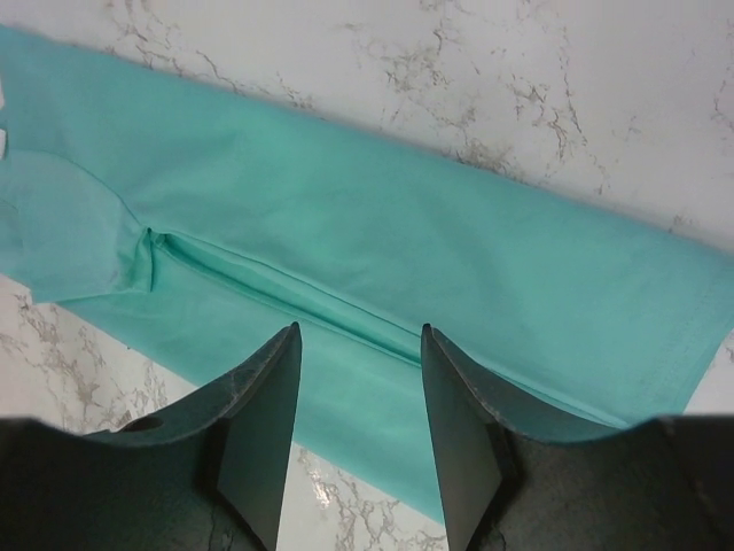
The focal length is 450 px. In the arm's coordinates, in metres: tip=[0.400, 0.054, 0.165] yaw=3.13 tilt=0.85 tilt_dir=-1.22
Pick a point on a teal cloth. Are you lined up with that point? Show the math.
Teal cloth: pixel (195, 217)
Where the gripper would land if it went straight down: (447, 289)
Error right in the image ≈ -0.197 m
Error up in the image ≈ 0.050 m
Image right, in the arm's axes = (cos(yaw), sin(yaw)) = (cos(3.13), sin(3.13)) = (-1.000, 0.012)
Image up, in the arm's axes = (-sin(yaw), cos(yaw)) = (-0.012, -1.000)
Move = error right * image right + error up * image up = -0.197 * (-1.000, 0.012) + 0.050 * (-0.012, -1.000) = (0.196, -0.052) m
Target = tip + move = (0.400, 0.054) + (0.196, -0.052) = (0.596, 0.002) m
Distance to move = sqrt(0.196^2 + (-0.052)^2) = 0.203 m
Lined up (within 0.02 m)? 0.203 >= 0.02, so no
